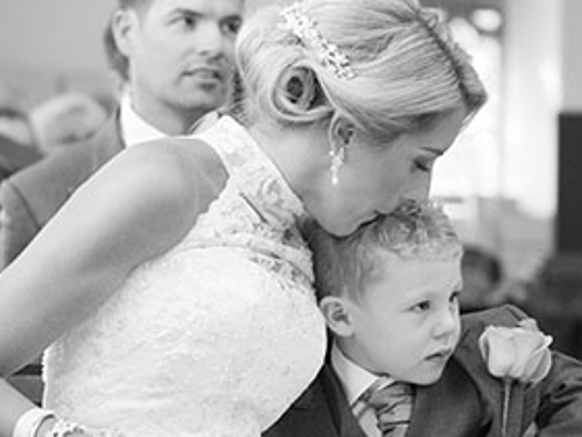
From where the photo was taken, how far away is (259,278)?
275cm

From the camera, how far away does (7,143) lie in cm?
664

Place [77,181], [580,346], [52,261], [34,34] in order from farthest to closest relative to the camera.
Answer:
[34,34], [580,346], [77,181], [52,261]

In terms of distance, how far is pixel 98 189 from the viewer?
262 centimetres

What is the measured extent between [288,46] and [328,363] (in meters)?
0.52

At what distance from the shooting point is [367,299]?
9.87 feet

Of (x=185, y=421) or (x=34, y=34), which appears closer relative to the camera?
(x=185, y=421)

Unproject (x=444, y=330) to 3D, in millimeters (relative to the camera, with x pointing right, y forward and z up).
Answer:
(212, 3018, -155)

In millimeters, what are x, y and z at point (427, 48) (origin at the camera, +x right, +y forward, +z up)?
(174, 2781, 216)

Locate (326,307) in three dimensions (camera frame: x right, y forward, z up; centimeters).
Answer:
(5, 303, -12)

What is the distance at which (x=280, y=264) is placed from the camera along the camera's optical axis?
2.83 m

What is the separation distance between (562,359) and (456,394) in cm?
22

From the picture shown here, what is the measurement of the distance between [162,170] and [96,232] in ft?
0.45

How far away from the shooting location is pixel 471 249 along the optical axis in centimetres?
1302

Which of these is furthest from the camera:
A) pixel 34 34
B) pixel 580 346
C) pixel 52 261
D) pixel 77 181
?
pixel 34 34

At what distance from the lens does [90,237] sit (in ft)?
8.47

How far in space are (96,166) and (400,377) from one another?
181 cm

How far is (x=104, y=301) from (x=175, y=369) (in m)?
0.12

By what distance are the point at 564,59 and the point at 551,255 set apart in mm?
1852

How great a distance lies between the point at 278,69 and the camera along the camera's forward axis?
282cm

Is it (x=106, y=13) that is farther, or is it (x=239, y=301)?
(x=106, y=13)

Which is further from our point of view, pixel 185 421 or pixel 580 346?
pixel 580 346

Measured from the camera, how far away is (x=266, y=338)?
273 centimetres
